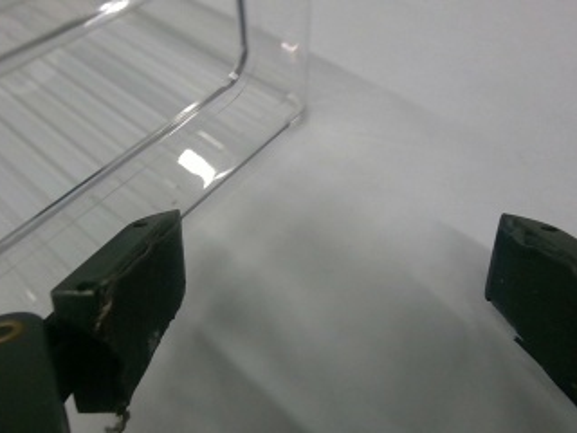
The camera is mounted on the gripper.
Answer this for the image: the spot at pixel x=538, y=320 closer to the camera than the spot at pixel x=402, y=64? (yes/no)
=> Yes.
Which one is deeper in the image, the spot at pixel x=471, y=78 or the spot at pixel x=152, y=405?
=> The spot at pixel x=471, y=78.
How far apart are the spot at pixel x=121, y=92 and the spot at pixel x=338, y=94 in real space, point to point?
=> 0.090m.
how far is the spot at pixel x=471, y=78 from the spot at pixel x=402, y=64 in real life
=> 0.030m.
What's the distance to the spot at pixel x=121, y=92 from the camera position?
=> 0.163m.
